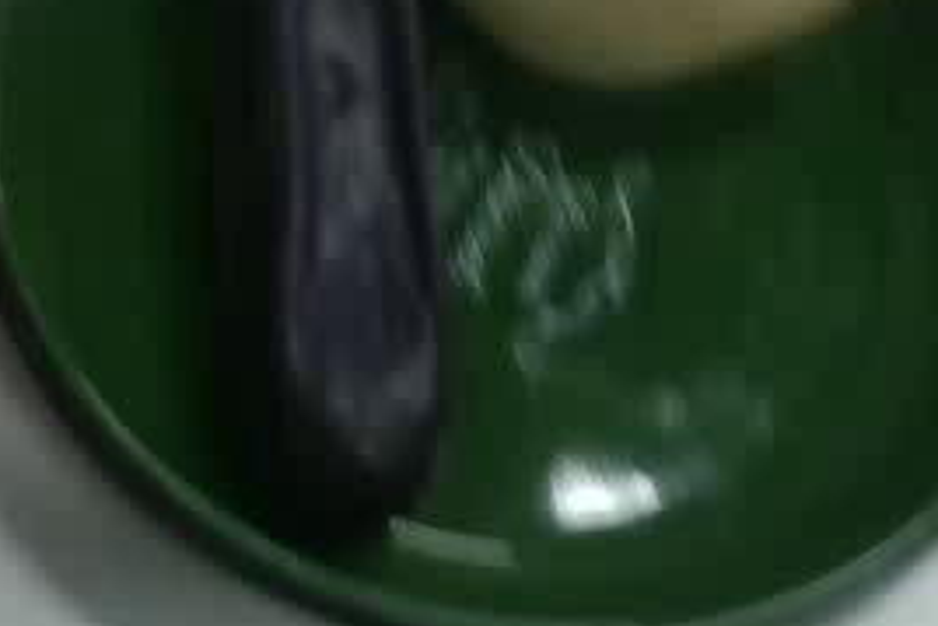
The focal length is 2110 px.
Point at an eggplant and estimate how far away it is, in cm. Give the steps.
Position in the image: (334, 33)
Endpoints: (263, 146), (427, 132)
Span in pixels = √((427 − 263)² + (146 − 132)²) = 165 px
Real span ≈ 3.1 cm
Depth = focal length × real span / span in pixels = 2110 × 3.1 / 165 = 39.6 cm
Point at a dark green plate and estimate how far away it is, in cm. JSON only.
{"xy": [761, 330], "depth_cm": 42.6}
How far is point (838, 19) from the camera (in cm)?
44.6
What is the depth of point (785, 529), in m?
0.405
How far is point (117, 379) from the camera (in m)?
0.396
